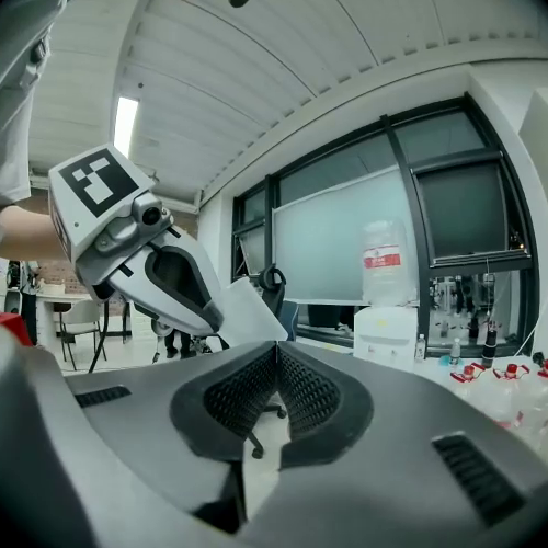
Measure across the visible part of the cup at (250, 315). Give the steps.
Physical span ≈ 5.4 cm
Opposite edges: (221, 337), (267, 304)
Apparent span = √((267 − 221)² + (337 − 304)²) = 57 px
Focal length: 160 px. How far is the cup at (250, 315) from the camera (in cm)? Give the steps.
Depth = focal length × physical span / apparent span = 160 × 5.4 / 57 = 15.2 cm
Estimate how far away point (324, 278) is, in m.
1.705
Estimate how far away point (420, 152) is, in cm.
103.7
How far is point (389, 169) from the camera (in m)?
1.253
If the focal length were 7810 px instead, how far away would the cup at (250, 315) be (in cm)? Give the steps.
Depth = focal length × physical span / apparent span = 7810 × 5.4 / 57 = 739.9 cm
